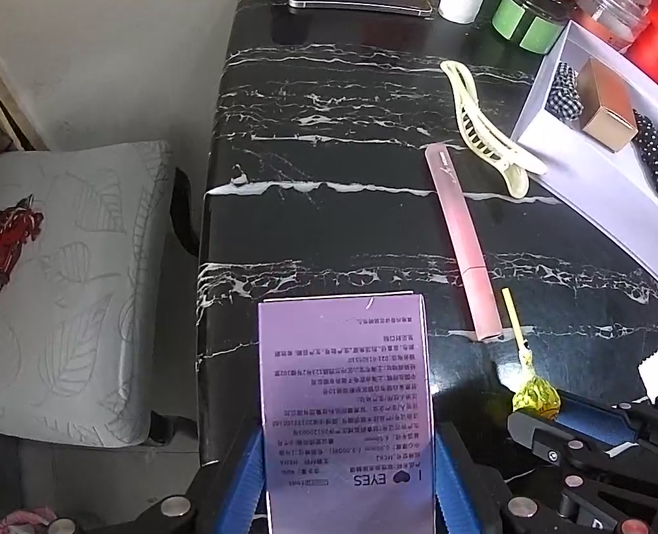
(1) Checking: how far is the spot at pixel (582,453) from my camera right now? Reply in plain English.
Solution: The distance from the camera to the spot at pixel (582,453) is 4.9 inches.
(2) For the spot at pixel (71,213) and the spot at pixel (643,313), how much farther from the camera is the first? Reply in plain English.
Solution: From the camera, the spot at pixel (71,213) is more distant than the spot at pixel (643,313) by 11.6 inches.
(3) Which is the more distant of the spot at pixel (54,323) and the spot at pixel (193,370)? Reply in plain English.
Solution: Out of the spot at pixel (54,323) and the spot at pixel (193,370), the one further from the camera is the spot at pixel (193,370).
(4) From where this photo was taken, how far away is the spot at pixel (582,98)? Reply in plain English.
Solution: The picture puts the spot at pixel (582,98) at a depth of 12.1 inches.
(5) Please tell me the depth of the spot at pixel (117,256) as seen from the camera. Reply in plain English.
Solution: In this image, the depth of the spot at pixel (117,256) is roughly 20.1 inches.
